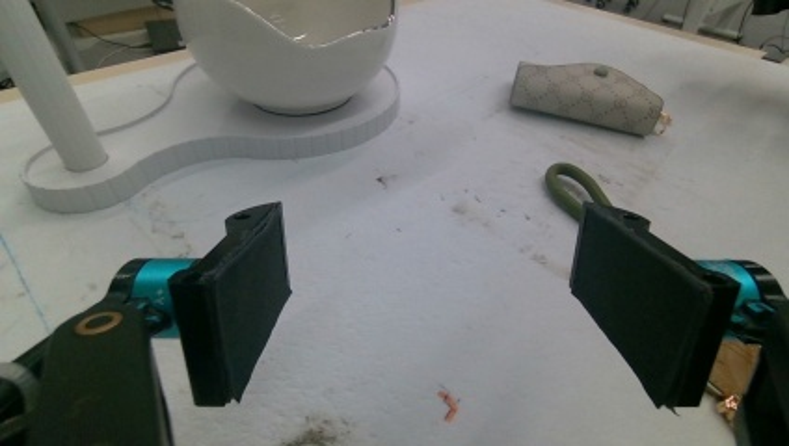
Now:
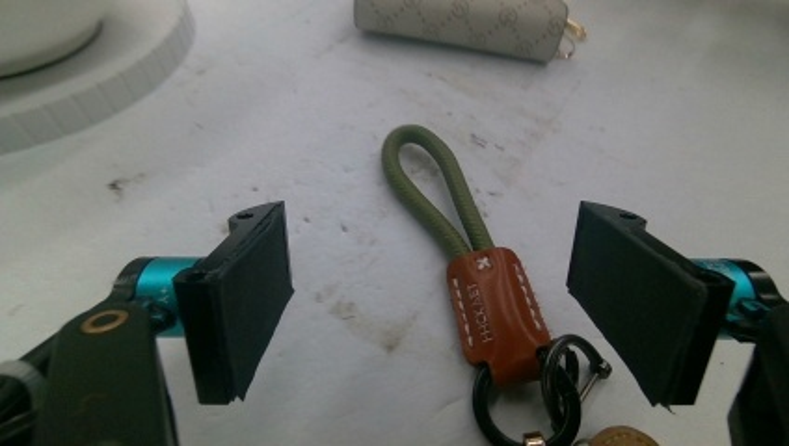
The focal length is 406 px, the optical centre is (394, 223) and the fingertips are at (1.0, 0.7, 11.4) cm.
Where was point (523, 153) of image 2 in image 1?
[636, 189]
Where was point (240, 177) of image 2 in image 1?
[455, 183]
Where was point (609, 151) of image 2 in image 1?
[698, 194]
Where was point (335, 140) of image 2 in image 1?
[510, 169]
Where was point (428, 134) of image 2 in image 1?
[577, 169]
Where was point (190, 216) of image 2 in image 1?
[430, 201]
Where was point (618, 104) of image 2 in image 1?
[702, 167]
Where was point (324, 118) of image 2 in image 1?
[499, 155]
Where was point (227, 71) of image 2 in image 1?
[427, 123]
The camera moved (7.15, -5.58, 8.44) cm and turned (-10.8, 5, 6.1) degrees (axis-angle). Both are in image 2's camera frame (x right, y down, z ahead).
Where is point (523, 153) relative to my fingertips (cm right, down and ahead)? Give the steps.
Match in image 1: (636, 189)
Lens distortion: small
With the camera's turn undone = (636, 189) rotated by (10.8, -5, -6.1) degrees = (590, 89)
Shift in x = 590 - 523 = 67 px
Pixels from centre = 590 - 394 = 196 px
Depth = (focal length * move right - pixels from centre * move ahead) / shift = (406 * 7.15 - 196 * 8.44) / 67 = (2902.9 - 1654.24) / 67 = 1248.66 / 67 = 18.6 cm
Right of the camera = (x - centre x) * depth / focal length = (523 - 394) * 18.6 / 406 = 5.9 cm
Down from the camera = (y - centre y) * depth / focal length = (153 - 223) * 18.6 / 406 = -3.2 cm
Offset = (right, down, depth) - fingertips = (5.9, -3.2, 18.6) - (1.0, 0.7, 11.4) = (4.9, -3.9, 7.2) cm
Is that point where the fingertips would close? no
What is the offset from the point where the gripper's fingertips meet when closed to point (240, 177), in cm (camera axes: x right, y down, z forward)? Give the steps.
Match in image 1: (455, 183)
Lens distortion: small
With the camera's turn undone = (455, 183) rotated by (10.8, -5, -6.1) degrees = (412, 99)
Shift in x = 412 - 240 = 172 px
Pixels from centre = 412 - 394 = 18 px
Depth = (focal length * move right - pixels from centre * move ahead) / shift = (406 * 7.15 - 18 * 8.44) / 172 = (2902.9 - 151.92) / 172 = 2750.98 / 172 = 16.0 cm
Right of the camera = (x - centre x) * depth / focal length = (240 - 394) * 16.0 / 406 = -6.1 cm
Down from the camera = (y - centre y) * depth / focal length = (177 - 223) * 16.0 / 406 = -1.8 cm
Offset = (right, down, depth) - fingertips = (-6.1, -1.8, 16.0) - (1.0, 0.7, 11.4) = (-7.1, -2.5, 4.6) cm
Is that point where the fingertips would close? no
